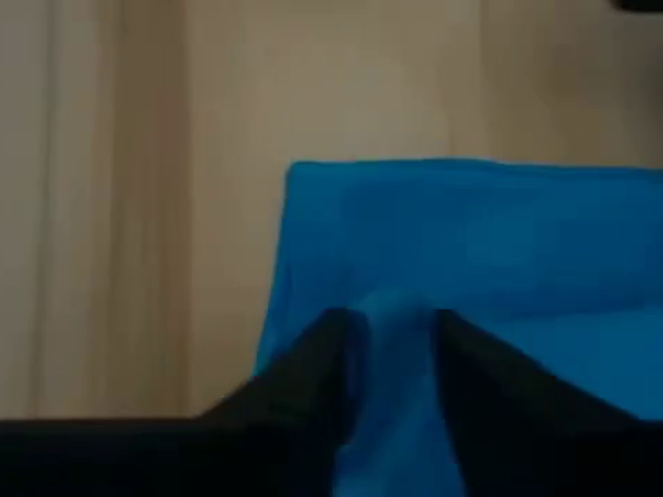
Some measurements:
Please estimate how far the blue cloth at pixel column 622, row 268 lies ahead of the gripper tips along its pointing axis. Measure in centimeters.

The blue cloth at pixel column 622, row 268 is 4.8 cm ahead.

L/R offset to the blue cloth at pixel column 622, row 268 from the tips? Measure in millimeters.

It's 81 mm right.

